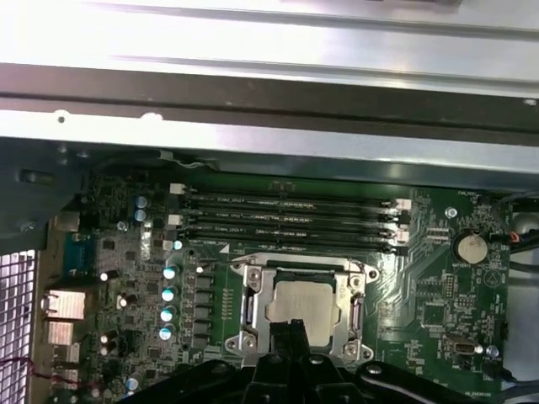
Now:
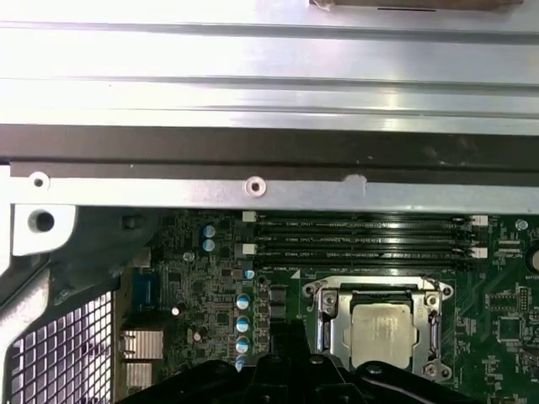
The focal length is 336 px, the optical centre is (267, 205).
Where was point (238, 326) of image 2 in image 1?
[164, 294]
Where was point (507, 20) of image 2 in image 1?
[454, 12]
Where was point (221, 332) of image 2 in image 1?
[150, 301]
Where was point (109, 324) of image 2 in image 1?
[30, 281]
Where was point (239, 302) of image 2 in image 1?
[166, 272]
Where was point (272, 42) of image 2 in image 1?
[221, 25]
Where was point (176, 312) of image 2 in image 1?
[105, 278]
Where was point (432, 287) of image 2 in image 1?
[357, 269]
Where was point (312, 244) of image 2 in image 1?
[241, 220]
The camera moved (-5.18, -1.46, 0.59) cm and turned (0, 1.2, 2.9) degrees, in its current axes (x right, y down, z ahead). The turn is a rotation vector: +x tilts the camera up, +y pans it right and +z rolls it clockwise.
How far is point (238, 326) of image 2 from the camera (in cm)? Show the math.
Match in image 1: (164, 294)
Lens distortion: small
Without the rotation = (164, 294) rotated by (0, -1.2, -2.9) degrees = (161, 300)
Disparity in x = 161 - 238 = -77 px
Pixels from centre = 161 - 267 = -106 px
Depth = (focal length · move right - pixels from centre · move ahead) / disparity = (336 · (-5.18) - (-106) · 0.59) / (-77) = (-1740.48 - (-62.54)) / (-77) = -1677.94 / (-77) = 21.8 cm
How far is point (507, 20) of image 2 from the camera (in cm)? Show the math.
Match in image 1: (454, 12)
Lens distortion: small
Without the rotation = (454, 12) rotated by (0, -1.2, -2.9) degrees = (435, 5)
Disparity in x = 435 - 507 = -72 px
Pixels from centre = 435 - 267 = 168 px
Depth = (focal length · move right - pixels from centre · move ahead) / disparity = (336 · (-5.18) - 168 · 0.59) / (-72) = (-1740.48 - 99.12) / (-72) = -1839.6 / (-72) = 25.5 cm
